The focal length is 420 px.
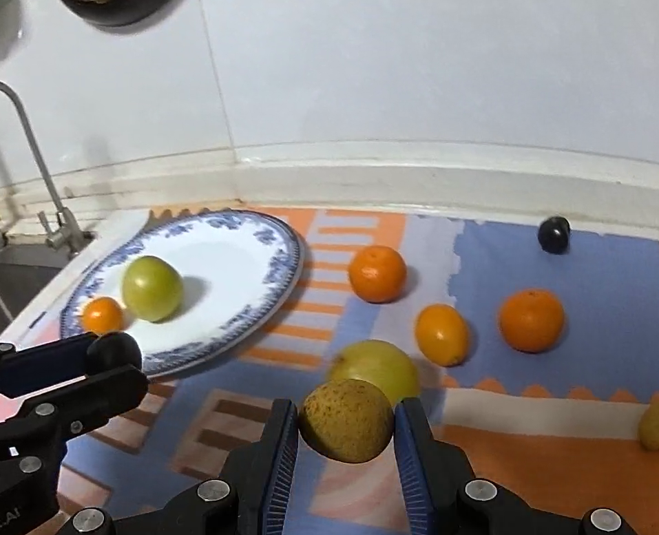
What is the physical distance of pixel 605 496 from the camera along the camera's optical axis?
0.150 metres

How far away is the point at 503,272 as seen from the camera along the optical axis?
0.981ft

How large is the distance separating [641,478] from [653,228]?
0.886ft

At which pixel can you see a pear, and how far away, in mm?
(348,420), 106 mm

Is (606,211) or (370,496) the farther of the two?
(606,211)

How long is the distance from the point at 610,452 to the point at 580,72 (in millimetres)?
294

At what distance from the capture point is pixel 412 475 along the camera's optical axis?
0.280 feet

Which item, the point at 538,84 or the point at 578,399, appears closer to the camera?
the point at 578,399

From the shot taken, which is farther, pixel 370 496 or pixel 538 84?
pixel 538 84

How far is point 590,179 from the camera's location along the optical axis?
1.060 ft

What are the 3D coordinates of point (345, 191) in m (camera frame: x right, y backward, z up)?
(0.015, -0.416, 0.075)

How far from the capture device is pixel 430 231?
1.155ft

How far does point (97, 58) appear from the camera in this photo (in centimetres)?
41.2

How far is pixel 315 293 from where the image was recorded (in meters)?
0.311

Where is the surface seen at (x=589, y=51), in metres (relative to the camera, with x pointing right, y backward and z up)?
(0.213, -0.271, 0.184)

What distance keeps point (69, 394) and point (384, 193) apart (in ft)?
1.097

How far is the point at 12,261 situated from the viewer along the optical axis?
51.4 centimetres

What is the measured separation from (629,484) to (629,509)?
0.047 ft
